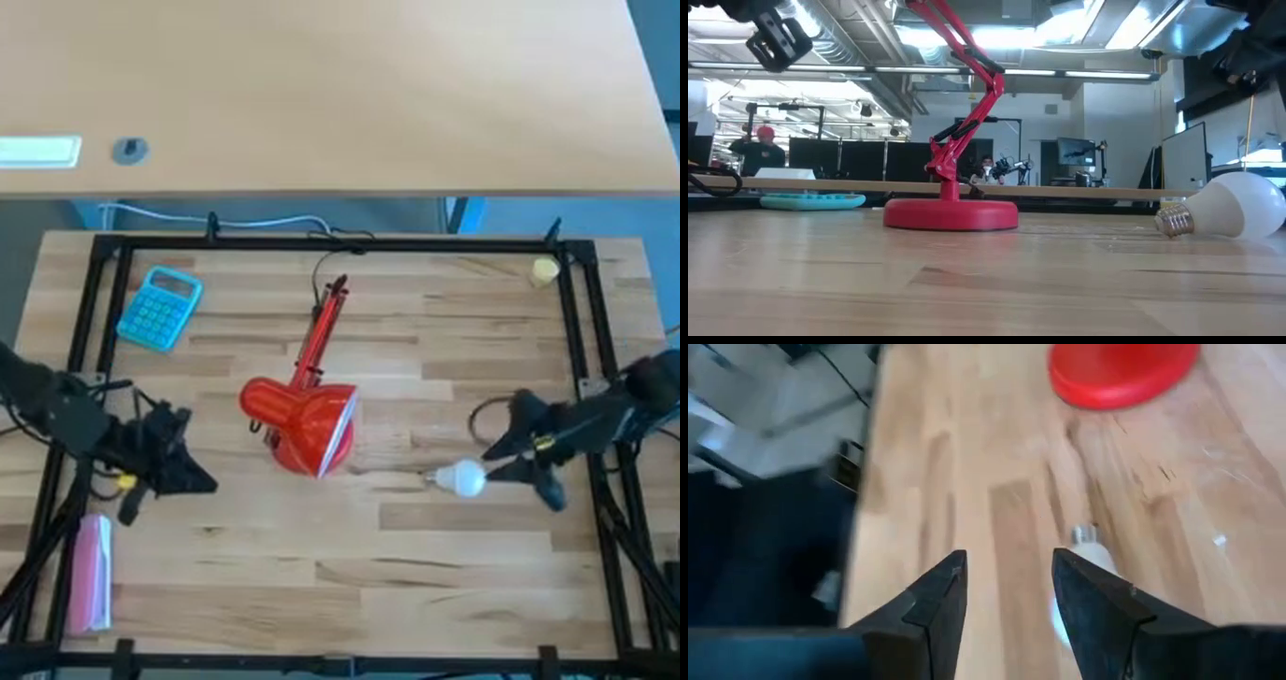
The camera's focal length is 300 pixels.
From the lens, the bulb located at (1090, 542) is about 25.7 centimeters away.
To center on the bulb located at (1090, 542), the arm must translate right.
